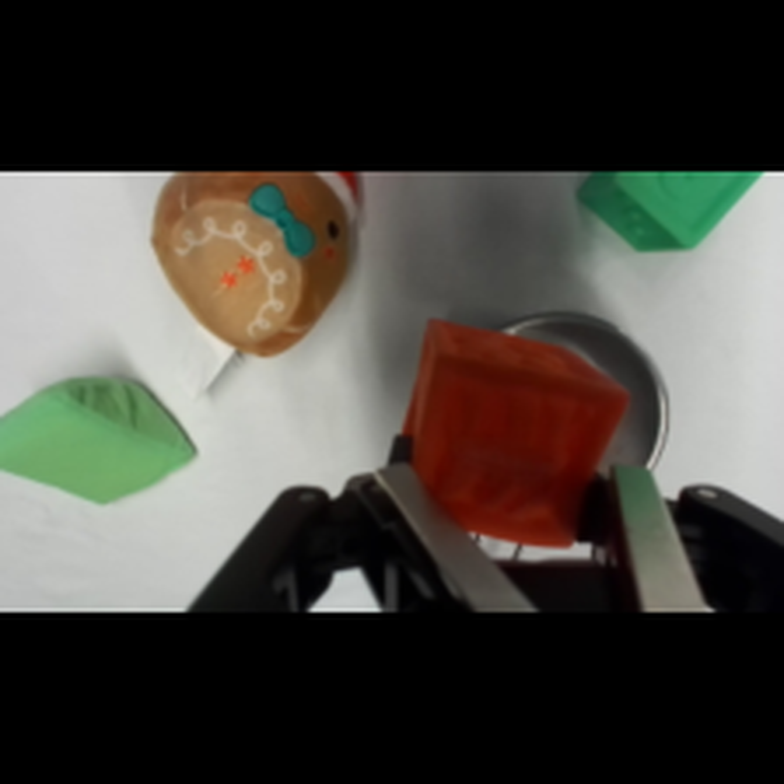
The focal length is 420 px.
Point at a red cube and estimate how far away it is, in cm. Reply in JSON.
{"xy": [509, 435], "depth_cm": 12.0}
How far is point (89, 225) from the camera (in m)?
0.269
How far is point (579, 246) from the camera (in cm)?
26.0
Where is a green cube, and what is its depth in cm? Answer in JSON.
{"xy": [652, 211], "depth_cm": 20.1}
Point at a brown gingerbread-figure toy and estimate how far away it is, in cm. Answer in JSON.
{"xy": [257, 257], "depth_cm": 19.3}
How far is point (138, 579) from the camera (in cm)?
34.6
